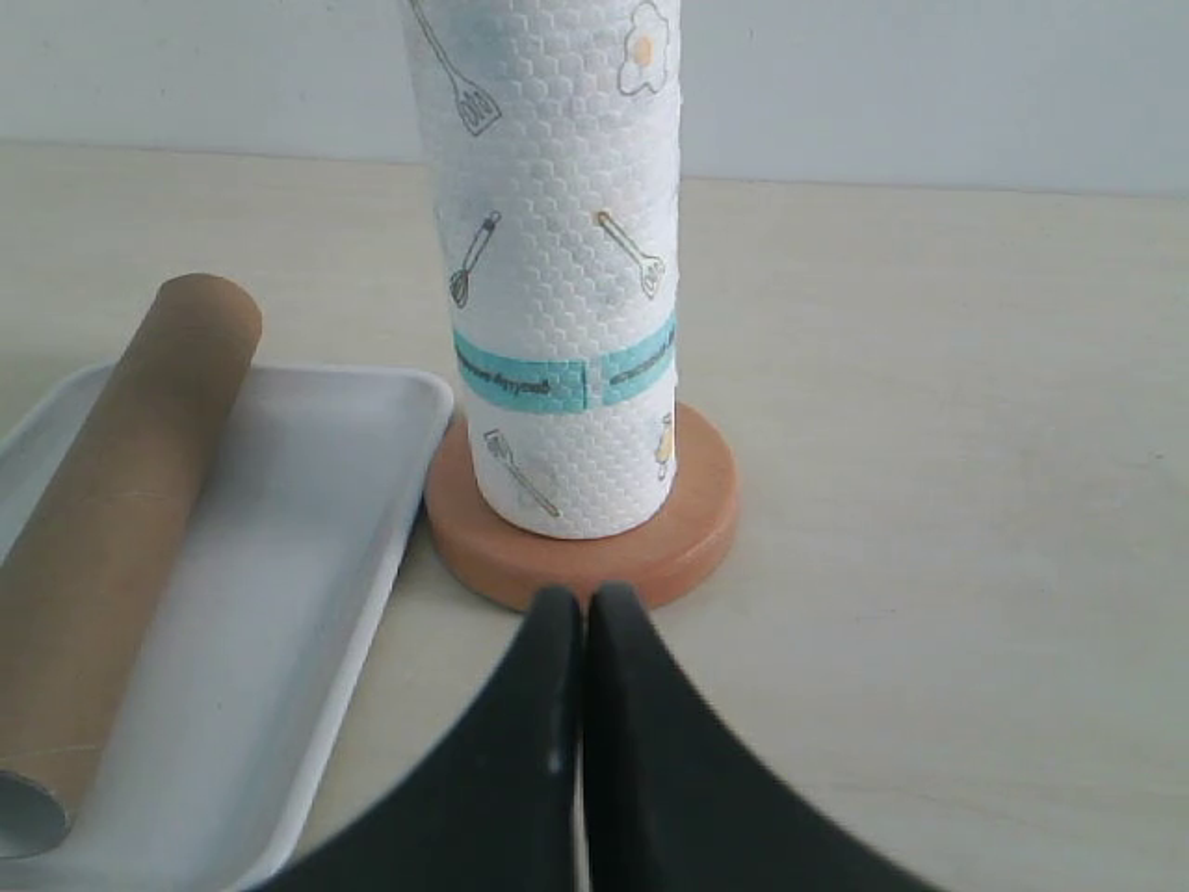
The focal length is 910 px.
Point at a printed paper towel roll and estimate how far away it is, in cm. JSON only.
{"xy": [547, 97], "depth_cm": 22.3}
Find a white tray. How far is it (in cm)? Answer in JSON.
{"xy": [270, 612], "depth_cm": 33.9}
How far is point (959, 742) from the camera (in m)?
0.292
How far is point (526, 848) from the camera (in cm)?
6.3
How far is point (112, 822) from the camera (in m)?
0.275
